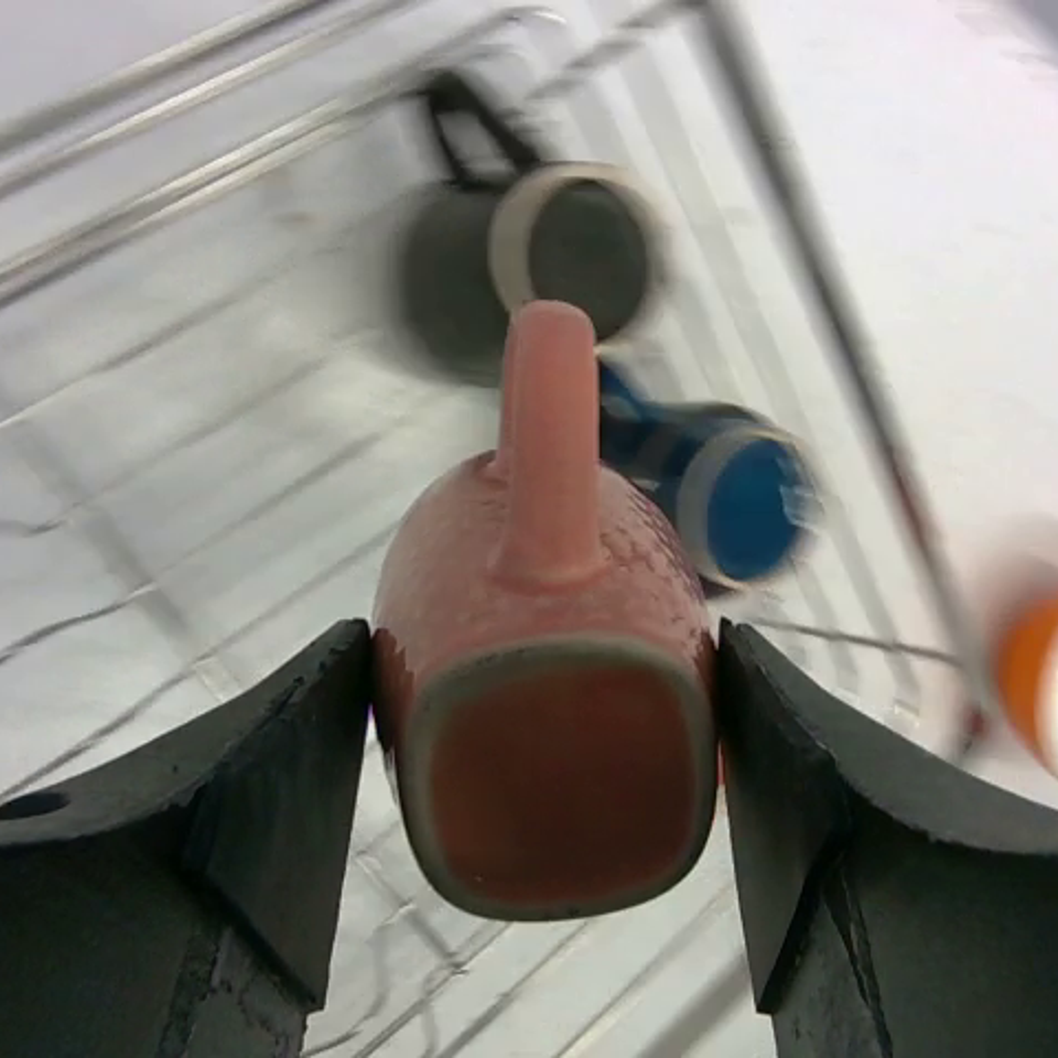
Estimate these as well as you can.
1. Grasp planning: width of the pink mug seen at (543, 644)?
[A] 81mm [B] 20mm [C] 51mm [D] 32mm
C
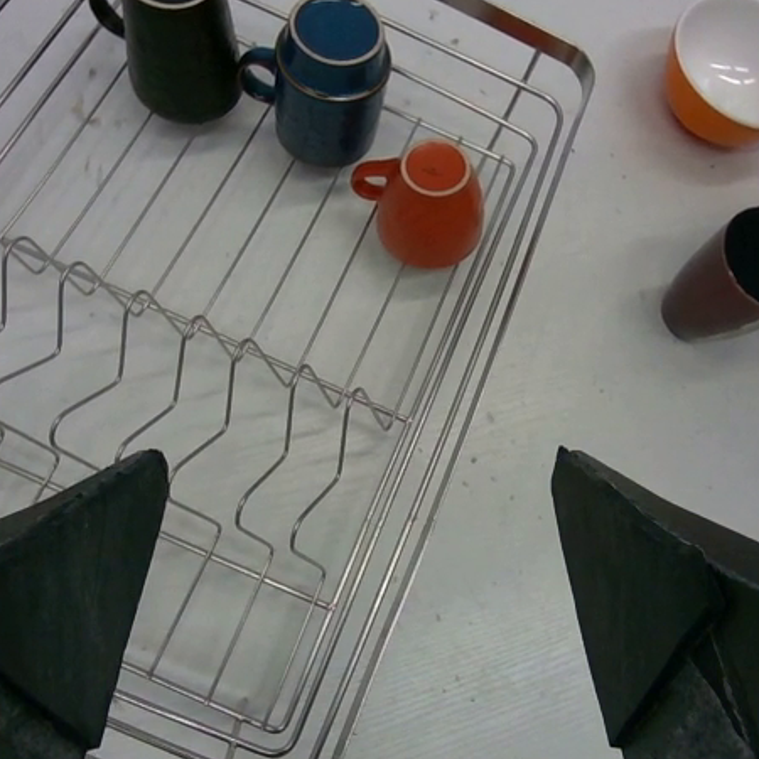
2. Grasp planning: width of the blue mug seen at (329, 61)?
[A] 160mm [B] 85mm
B
